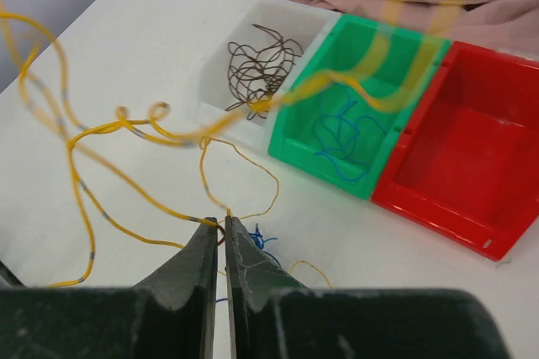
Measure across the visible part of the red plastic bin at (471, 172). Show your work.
True size ≈ 18.2 cm
Edge pixels: (443, 235), (527, 61)
Apparent size = √((527 − 443)² + (235 − 61)²) = 193 px
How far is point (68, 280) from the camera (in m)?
0.44
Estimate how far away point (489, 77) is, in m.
0.37
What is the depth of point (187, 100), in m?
0.52
